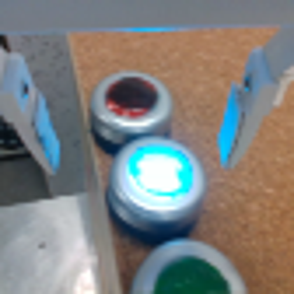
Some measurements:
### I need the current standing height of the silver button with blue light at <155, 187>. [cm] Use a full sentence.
In this pose, the height of the silver button with blue light at <155, 187> is 4.4 cm.

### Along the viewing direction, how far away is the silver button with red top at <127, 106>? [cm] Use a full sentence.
The estimated depth of the silver button with red top at <127, 106> from the camera is 28.5 cm.

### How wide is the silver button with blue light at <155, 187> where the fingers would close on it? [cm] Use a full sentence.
The breadth of the silver button with blue light at <155, 187> is about 6.0 cm.

